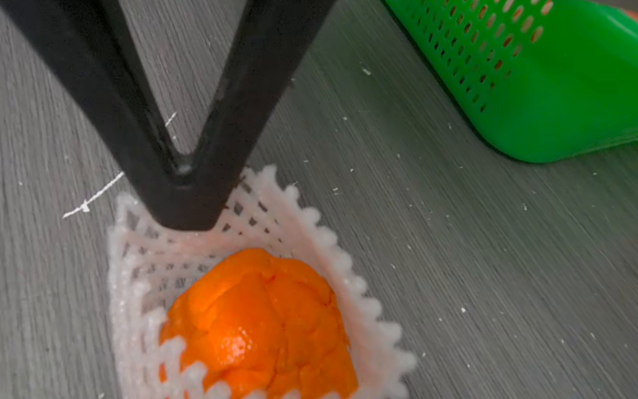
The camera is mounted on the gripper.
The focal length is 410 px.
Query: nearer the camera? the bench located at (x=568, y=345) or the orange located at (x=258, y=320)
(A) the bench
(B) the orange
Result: (B)
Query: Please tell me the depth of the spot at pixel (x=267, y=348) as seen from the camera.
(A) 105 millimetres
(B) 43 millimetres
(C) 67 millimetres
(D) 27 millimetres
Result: (A)
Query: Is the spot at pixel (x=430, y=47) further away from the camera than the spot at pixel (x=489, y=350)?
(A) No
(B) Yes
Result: (B)
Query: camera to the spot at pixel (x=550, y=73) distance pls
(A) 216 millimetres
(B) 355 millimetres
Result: (A)
